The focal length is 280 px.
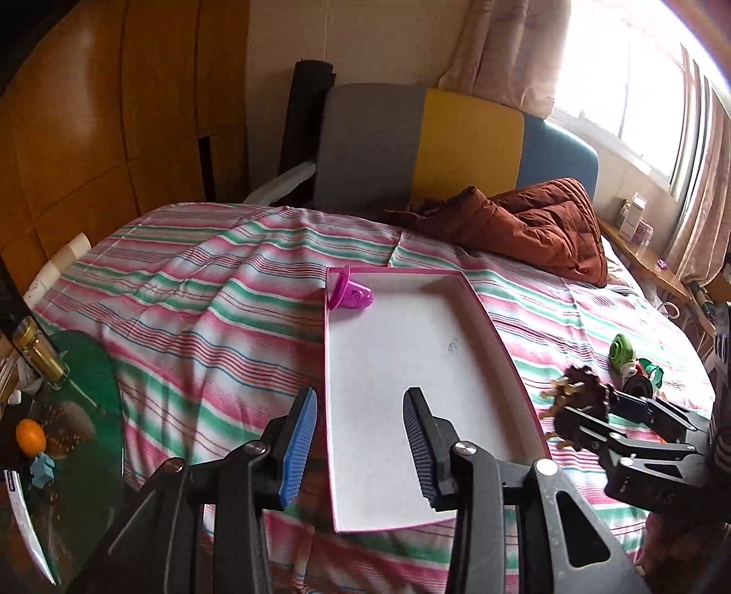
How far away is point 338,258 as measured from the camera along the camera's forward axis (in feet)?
1.428

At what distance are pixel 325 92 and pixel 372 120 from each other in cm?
27.5

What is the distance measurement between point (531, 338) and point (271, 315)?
34.8 centimetres

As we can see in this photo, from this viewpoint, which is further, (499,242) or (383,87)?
(383,87)

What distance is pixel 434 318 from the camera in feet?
1.128

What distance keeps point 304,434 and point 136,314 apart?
1.270ft

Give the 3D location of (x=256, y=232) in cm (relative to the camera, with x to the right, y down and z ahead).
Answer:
(-19.4, -16.5, 49.1)

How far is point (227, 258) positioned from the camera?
0.421m

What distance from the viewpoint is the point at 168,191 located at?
2.623ft

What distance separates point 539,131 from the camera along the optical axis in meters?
0.714

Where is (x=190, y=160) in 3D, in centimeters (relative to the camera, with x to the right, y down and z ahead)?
(-68.4, -64.6, 85.4)

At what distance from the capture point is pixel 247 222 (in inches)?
19.39

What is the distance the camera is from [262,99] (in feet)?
3.371

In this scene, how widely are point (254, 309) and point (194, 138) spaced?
1.015 meters

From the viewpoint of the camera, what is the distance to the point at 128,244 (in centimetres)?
47.7

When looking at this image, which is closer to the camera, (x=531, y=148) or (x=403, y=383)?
(x=403, y=383)

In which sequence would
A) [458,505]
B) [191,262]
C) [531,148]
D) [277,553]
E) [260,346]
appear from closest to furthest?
[458,505], [277,553], [260,346], [191,262], [531,148]

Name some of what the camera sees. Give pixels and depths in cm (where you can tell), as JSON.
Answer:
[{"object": "green glass side table", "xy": [87, 439]}, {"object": "purple plastic toy", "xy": [352, 295], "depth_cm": 32.2}, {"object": "brown quilted jacket", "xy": [539, 224]}, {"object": "orange", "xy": [31, 437]}, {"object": "green toy", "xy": [622, 350]}]
